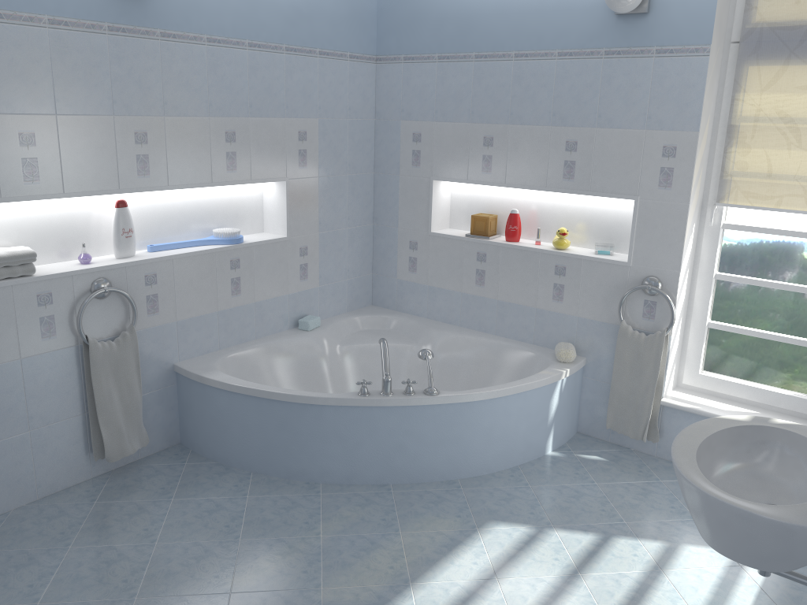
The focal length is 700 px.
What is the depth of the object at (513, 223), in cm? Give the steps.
Edge pixels: (515, 208), (512, 242)
Real span ≈ 19.5 cm
Span in pixels = √((515 − 512)² + (242 − 208)²) = 34 px
Depth = focal length × real span ÷ span in pixels = 700 × 19.5 ÷ 34 = 401.5 cm
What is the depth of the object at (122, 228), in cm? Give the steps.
Edge pixels: (122, 199), (124, 257)
Real span ≈ 27.9 cm
Span in pixels = √((124 − 122)² + (257 − 199)²) = 58 px
Depth = focal length × real span ÷ span in pixels = 700 × 27.9 ÷ 58 = 336.7 cm
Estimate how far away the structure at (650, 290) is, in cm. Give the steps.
Edge pixels: (618, 306), (674, 306)
Real span ≈ 28.2 cm
Span in pixels = 674 − 618 = 56 px
Depth = focal length × real span ÷ span in pixels = 700 × 28.2 ÷ 56 = 352.5 cm
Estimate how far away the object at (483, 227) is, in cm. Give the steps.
Edge pixels: (470, 225), (497, 225)
Real span ≈ 15.9 cm
Span in pixels = 497 − 470 = 27 px
Depth = focal length × real span ÷ span in pixels = 700 × 15.9 ÷ 27 = 412.2 cm
